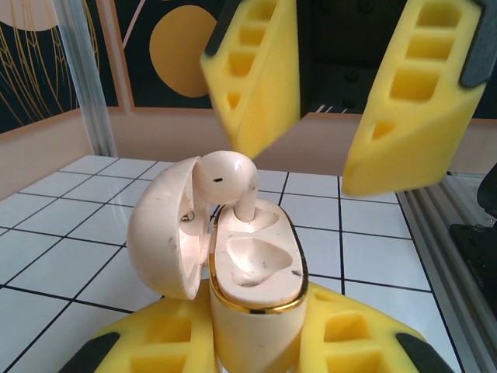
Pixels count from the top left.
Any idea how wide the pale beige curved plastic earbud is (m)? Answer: about 0.019 m
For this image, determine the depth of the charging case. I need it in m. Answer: about 0.059 m
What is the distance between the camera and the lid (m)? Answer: about 0.065 m
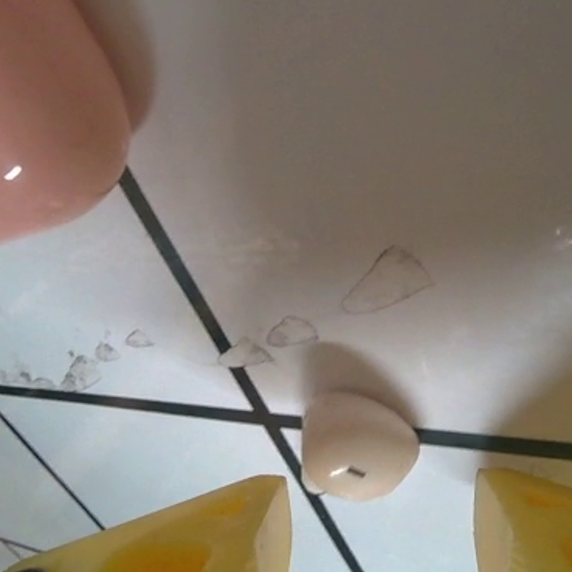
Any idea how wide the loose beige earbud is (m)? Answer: about 0.018 m
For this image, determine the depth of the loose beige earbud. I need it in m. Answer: about 0.091 m
